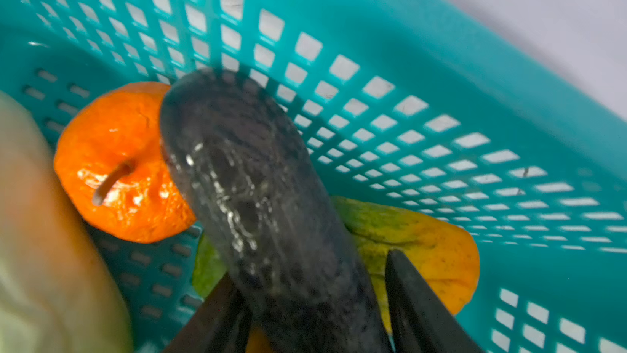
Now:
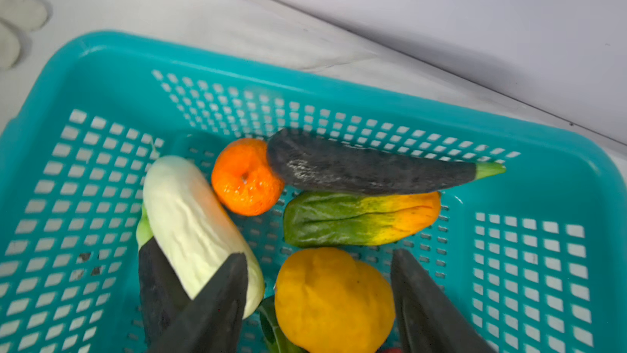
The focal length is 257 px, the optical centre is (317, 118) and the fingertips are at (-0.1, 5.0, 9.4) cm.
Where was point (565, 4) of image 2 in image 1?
out of view
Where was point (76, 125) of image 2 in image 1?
out of view
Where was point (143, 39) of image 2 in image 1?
out of view
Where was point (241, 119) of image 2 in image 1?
[143, 33]
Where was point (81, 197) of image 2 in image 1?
out of view
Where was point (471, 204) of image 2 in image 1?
[496, 273]
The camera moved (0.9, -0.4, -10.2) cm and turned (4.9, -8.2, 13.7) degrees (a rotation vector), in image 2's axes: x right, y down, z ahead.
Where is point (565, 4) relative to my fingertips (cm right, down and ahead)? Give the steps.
Same point in image 1: out of view, so can't triangulate
Depth ≈ 18.7 cm
Right of the camera ≈ 18.1 cm
Down from the camera ≈ -7.7 cm
From the fingertips = (right, down, depth) − fingertips = (18.1, -7.7, 18.7) − (-0.1, 5.0, 9.4) = (18.2, -12.7, 9.3) cm
Would the fingertips close on that exact spot? no
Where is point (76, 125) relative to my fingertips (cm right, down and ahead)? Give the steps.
Same point in image 1: out of view, so can't triangulate
Depth ≈ 16.9 cm
Right of the camera = (x − centre x) × depth / focal length = (76 − 317) × 16.9 / 257 = -15.8 cm
Down from the camera = (y − centre y) × depth / focal length = (125 − 118) × 16.9 / 257 = 0.5 cm
From the fingertips = (right, down, depth) − fingertips = (-15.8, 0.5, 16.9) − (-0.1, 5.0, 9.4) = (-15.7, -4.5, 7.5) cm
Would the fingertips close on that exact spot? no
